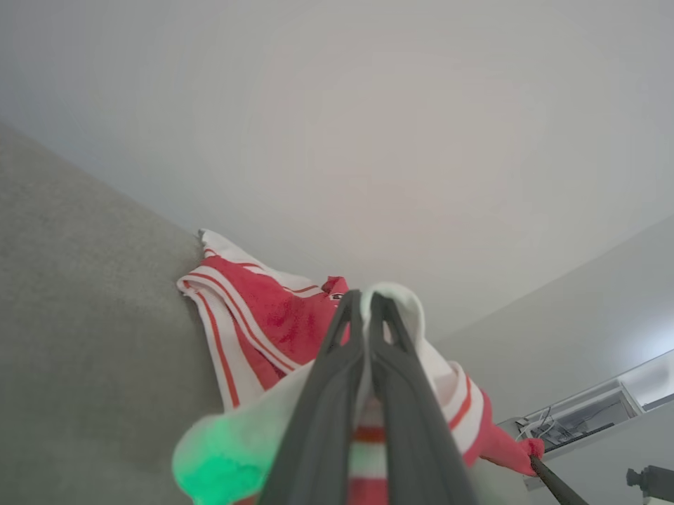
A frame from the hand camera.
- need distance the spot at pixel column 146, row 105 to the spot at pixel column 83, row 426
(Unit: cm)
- Approx. 33.9 cm
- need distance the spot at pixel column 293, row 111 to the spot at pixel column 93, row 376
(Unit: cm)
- Approx. 32.5 cm
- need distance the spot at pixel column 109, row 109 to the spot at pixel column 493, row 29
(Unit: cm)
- Approx. 42.0 cm
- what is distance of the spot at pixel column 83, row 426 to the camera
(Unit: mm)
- Approx. 157 mm
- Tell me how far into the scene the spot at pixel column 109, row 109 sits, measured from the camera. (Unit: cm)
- Approx. 37.7 cm
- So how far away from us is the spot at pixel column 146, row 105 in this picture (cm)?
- Approx. 38.0 cm
